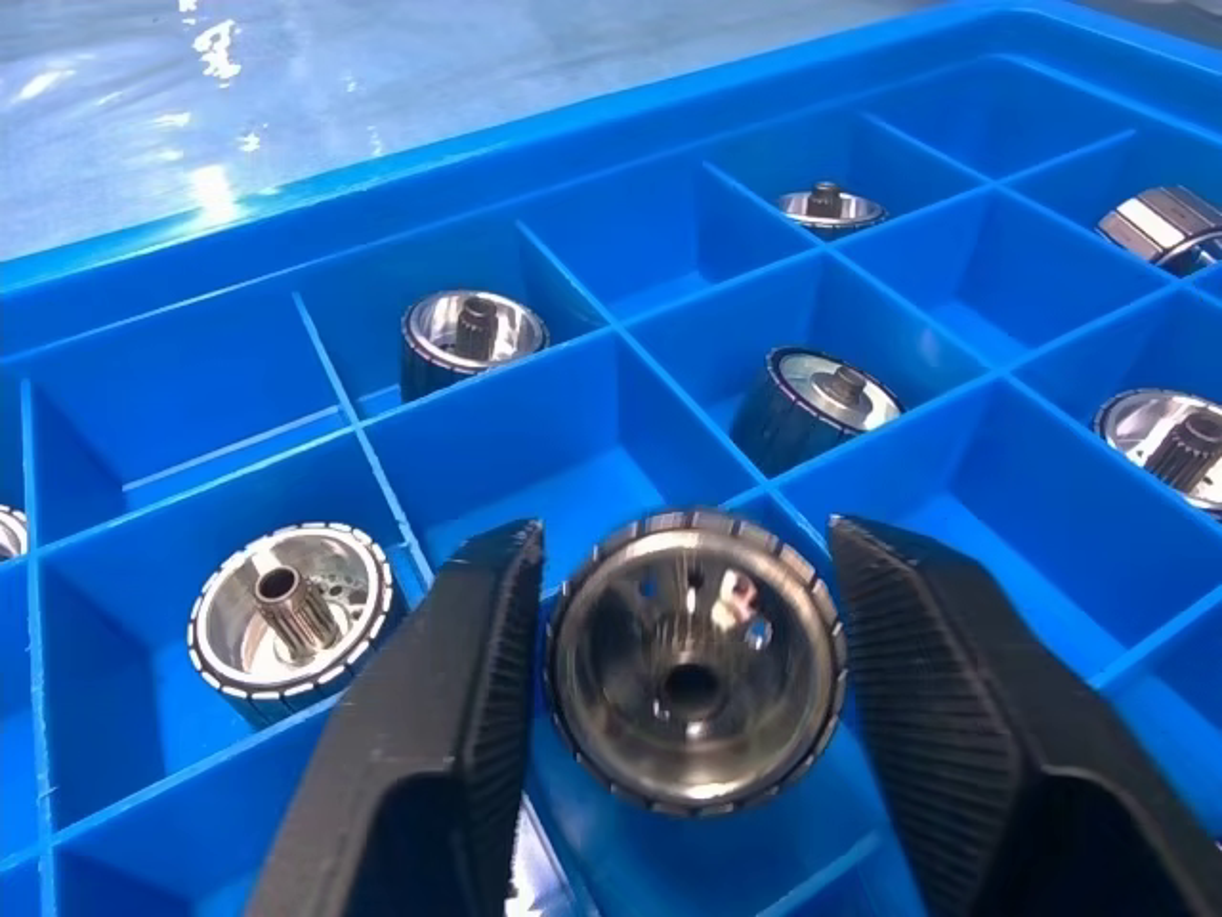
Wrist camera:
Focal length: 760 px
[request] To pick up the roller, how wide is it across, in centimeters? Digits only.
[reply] 3.6
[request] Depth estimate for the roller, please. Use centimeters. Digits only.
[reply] 9.5
